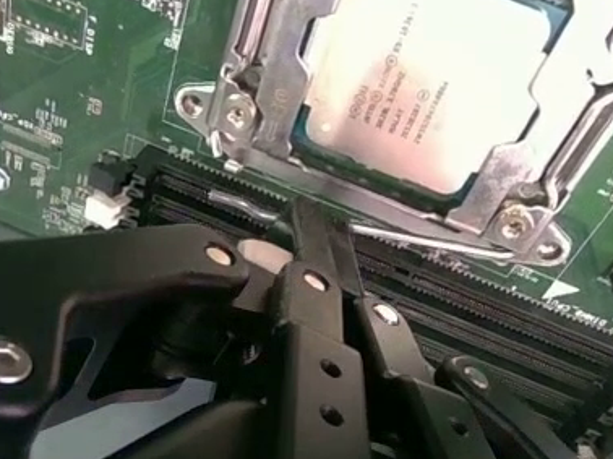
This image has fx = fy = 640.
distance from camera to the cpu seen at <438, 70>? 137 mm, roughly.
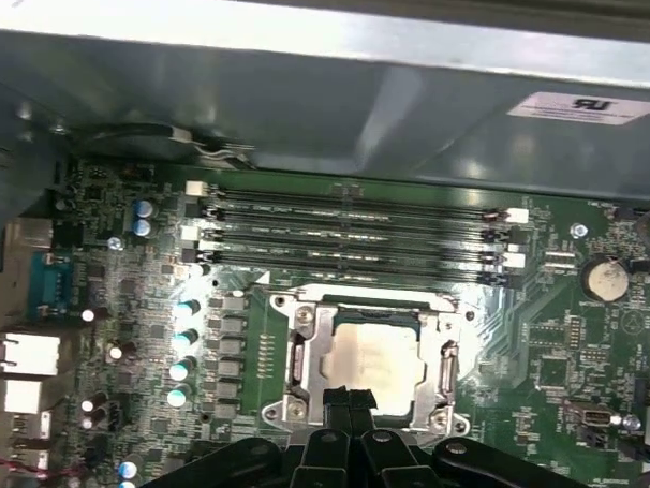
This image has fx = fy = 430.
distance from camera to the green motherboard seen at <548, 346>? 216 mm, roughly.
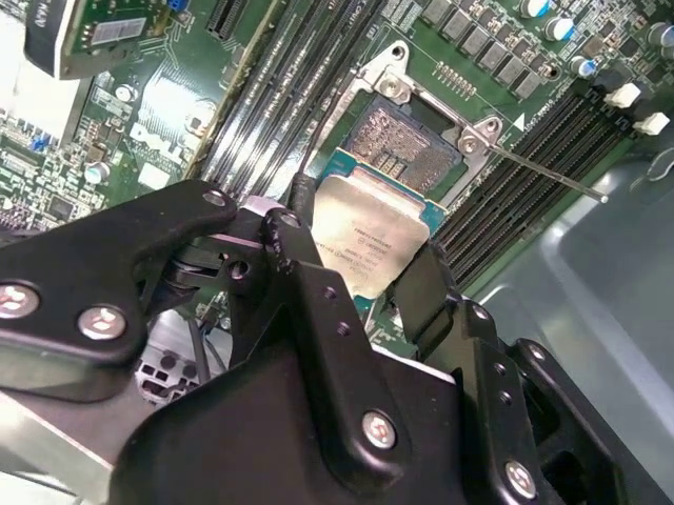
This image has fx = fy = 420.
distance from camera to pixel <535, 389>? 104 mm, roughly.
